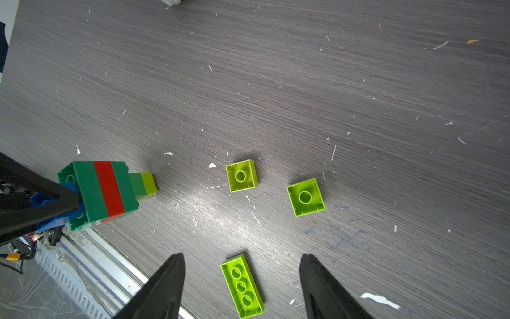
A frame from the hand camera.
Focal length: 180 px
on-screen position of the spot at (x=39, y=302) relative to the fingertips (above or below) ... Below.
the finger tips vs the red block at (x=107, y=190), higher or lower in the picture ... Lower.
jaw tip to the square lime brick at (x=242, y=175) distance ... 13 centimeters.
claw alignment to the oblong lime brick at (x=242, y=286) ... Left by 1 centimeter, then down by 14 centimeters.
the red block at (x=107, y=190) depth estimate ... 21 centimeters.
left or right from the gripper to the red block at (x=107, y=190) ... Left.
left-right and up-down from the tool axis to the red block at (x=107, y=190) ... Move the gripper 16 centimeters left and 3 centimeters down.
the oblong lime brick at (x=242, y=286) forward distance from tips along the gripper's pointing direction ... 7 centimeters.
